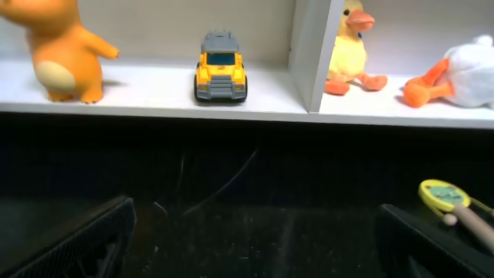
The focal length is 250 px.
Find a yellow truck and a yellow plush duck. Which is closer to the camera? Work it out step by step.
Yellow truck: at (220, 78), depth: about 27.9 cm
Yellow plush duck: at (349, 58), depth: about 34.1 cm
Compare the depths: 27.9 < 34.1
Closer to the camera: yellow truck
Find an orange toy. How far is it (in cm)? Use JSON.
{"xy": [65, 47], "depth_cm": 27.1}
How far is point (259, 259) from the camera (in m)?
0.24
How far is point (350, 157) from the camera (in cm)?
38.4
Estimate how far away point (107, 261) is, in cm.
8.7
